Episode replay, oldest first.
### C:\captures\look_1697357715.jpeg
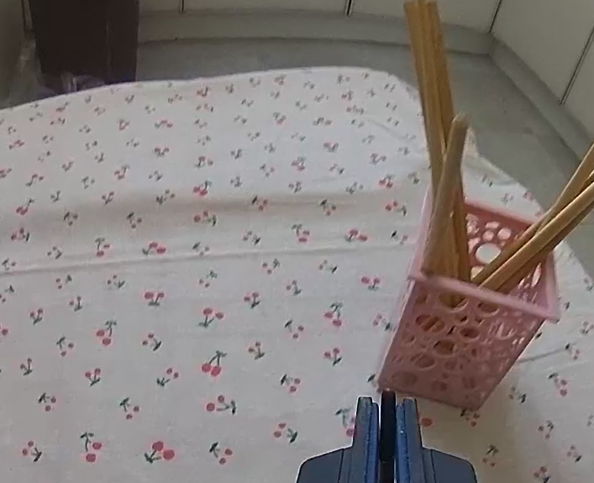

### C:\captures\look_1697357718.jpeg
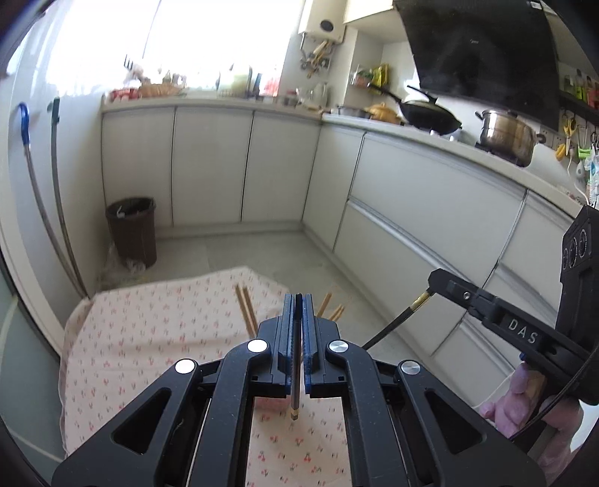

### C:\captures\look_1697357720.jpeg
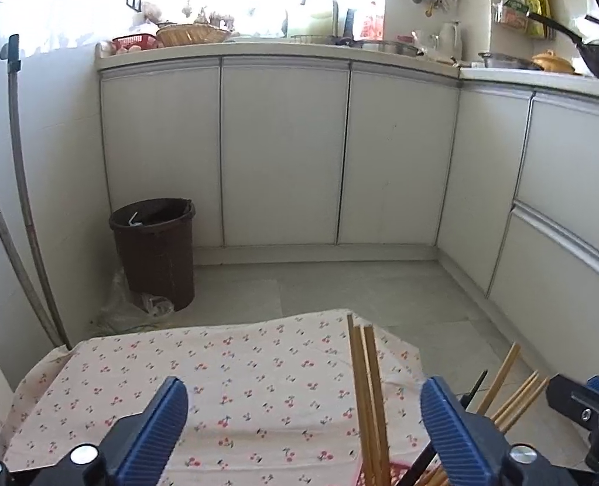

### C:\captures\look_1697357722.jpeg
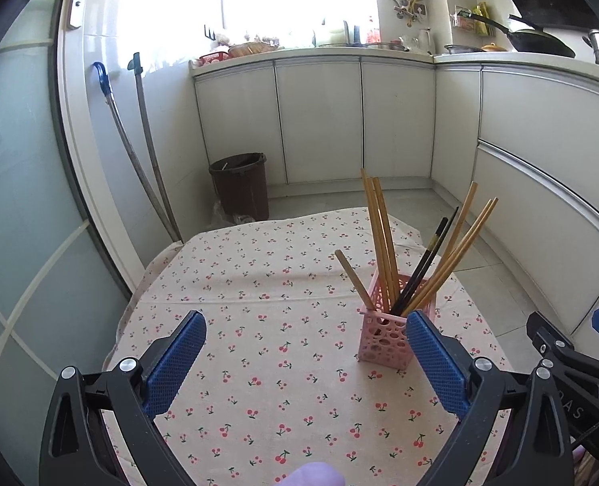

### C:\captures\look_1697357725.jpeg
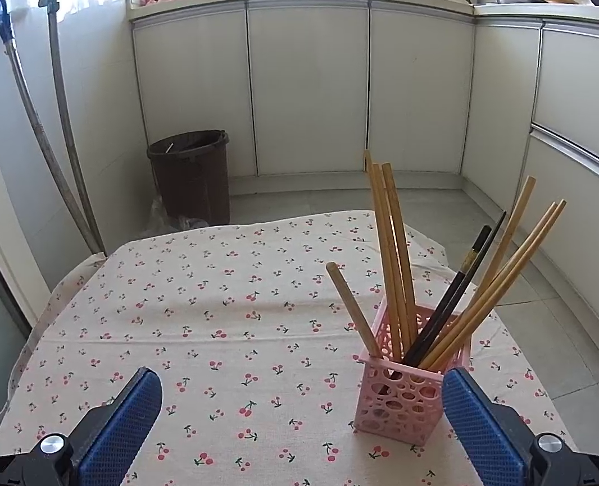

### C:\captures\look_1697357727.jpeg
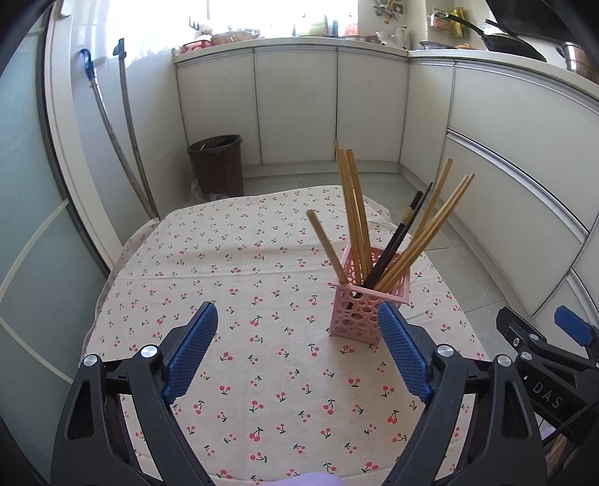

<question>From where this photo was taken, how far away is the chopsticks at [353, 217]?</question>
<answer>25.3 cm</answer>
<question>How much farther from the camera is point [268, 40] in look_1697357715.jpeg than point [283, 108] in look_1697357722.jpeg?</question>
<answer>19.5 cm</answer>
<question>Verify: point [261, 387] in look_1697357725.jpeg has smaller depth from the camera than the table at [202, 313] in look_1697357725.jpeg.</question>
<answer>Yes</answer>
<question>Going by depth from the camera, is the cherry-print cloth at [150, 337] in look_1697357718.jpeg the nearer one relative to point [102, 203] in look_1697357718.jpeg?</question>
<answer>Yes</answer>
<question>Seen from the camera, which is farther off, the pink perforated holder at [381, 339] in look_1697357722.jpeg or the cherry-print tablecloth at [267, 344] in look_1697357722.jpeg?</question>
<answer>The cherry-print tablecloth</answer>
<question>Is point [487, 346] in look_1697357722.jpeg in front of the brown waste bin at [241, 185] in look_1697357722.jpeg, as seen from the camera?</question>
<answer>Yes</answer>
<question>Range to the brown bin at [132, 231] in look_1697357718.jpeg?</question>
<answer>79.4 cm</answer>
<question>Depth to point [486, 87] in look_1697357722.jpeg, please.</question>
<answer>57.9 cm</answer>
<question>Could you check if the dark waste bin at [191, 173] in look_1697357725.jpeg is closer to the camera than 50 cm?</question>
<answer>No</answer>
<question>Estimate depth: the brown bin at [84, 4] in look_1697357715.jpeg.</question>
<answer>81.2 cm</answer>
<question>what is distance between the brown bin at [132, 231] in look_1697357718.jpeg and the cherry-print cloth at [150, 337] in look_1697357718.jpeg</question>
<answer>61.1 cm</answer>
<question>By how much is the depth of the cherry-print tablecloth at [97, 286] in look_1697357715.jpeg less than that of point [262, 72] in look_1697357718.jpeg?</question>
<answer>101.1 cm</answer>
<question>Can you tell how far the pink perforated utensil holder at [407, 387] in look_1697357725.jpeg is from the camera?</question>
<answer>22.0 cm</answer>
